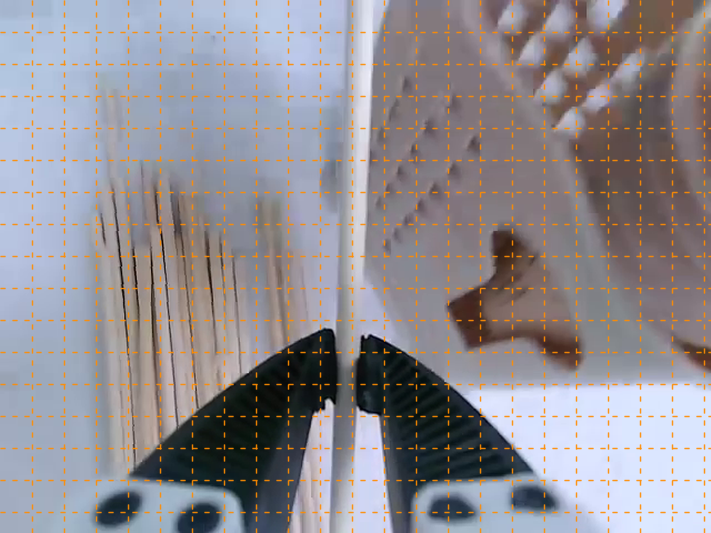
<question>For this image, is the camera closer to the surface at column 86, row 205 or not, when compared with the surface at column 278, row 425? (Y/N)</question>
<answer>N</answer>
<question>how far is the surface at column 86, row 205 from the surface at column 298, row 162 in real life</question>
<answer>101 mm</answer>
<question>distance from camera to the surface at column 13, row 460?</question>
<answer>209 mm</answer>
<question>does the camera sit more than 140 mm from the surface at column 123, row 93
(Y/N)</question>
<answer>Y</answer>
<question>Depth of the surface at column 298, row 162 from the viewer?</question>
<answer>260 mm</answer>
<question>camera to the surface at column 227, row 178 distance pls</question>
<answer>250 mm</answer>
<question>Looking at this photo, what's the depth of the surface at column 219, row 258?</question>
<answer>244 mm</answer>
